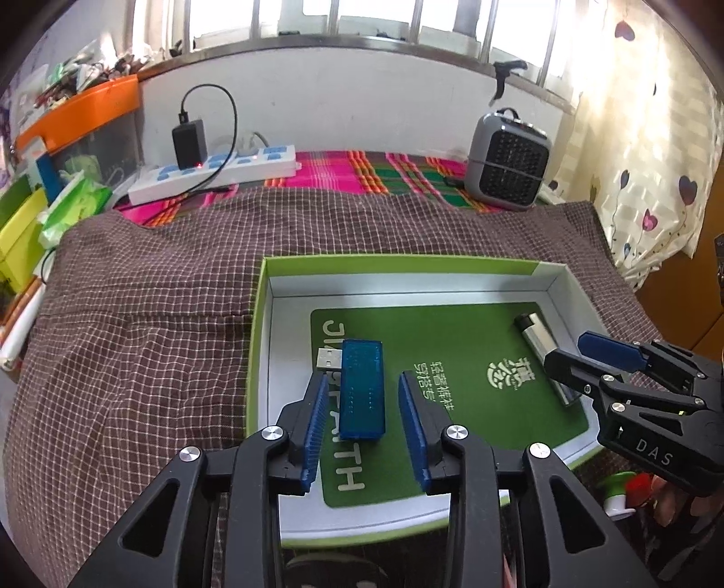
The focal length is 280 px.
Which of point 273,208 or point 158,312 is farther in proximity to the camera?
point 273,208

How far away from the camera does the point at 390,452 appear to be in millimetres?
126

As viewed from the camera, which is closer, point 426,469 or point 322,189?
point 426,469

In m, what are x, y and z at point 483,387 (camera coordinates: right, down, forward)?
(0.075, 0.049, 0.154)

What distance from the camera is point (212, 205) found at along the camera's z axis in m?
0.239

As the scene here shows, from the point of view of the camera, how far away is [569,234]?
0.296 meters

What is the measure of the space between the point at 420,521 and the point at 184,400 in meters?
0.142

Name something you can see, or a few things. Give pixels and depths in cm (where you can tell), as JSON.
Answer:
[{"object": "black charger", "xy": [189, 144], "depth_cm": 27.4}, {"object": "blue translucent USB stick", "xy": [362, 391], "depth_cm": 13.0}, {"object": "curtain", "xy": [655, 135]}, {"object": "lighter", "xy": [541, 344], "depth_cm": 16.8}, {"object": "green-rimmed box", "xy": [399, 263], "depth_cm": 17.1}]

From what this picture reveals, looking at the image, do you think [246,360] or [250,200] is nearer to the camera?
[246,360]

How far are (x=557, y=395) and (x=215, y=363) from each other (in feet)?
0.750

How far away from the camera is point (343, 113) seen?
408 millimetres

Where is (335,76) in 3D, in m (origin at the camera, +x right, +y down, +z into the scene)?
(-0.044, -0.396, 0.354)

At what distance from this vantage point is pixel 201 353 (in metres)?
0.154

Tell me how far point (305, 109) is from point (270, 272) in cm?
40.7

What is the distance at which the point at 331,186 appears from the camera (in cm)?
32.1

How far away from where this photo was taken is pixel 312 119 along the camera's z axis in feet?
1.350

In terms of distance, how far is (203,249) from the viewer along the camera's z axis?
7.96 inches

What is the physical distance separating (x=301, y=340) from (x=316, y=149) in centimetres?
42.9
